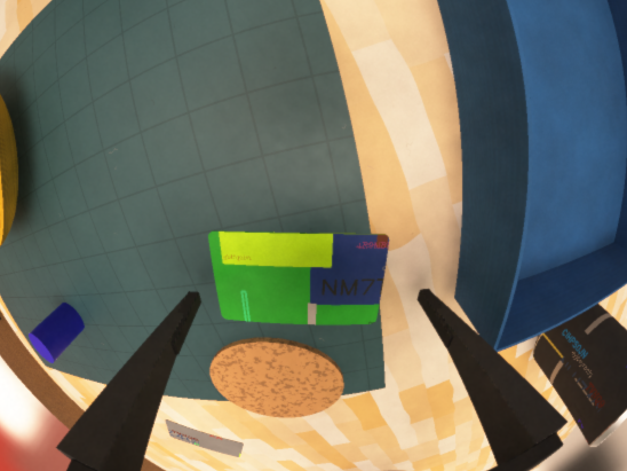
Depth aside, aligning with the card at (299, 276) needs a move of 6 millimetres left and 7 millimetres up.
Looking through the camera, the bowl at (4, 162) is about 89 millimetres away.
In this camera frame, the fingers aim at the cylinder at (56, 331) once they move down.
